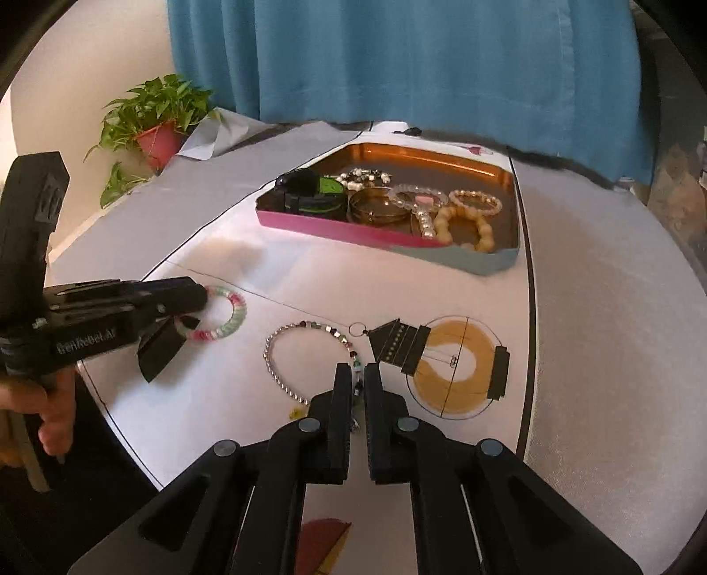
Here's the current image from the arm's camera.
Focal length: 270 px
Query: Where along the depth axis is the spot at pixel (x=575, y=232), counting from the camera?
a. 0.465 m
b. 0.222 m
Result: b
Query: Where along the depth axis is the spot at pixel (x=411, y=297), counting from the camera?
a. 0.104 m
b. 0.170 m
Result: b
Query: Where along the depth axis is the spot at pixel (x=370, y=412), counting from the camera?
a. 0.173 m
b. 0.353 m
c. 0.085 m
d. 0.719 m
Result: c
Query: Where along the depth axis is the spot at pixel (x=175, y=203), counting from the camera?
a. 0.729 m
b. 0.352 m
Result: b
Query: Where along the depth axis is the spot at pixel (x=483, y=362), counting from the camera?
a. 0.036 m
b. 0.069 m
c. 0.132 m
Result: c
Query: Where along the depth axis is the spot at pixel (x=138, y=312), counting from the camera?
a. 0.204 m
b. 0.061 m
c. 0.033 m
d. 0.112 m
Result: d
